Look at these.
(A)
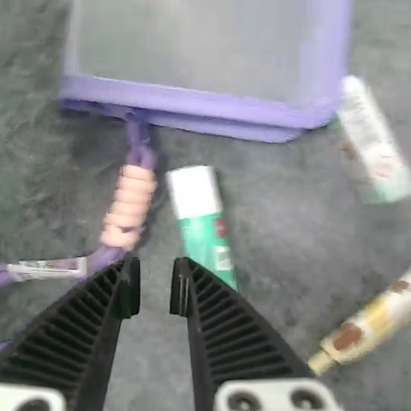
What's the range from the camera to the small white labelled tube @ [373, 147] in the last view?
6.9 inches
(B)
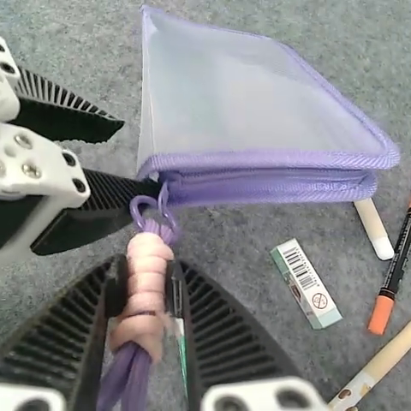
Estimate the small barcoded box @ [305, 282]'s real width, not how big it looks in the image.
0.8 inches
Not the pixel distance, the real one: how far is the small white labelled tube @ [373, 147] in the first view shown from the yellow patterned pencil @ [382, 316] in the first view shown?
3.1 inches
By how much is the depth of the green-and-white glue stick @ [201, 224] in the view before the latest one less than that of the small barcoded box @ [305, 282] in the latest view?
3.4 inches
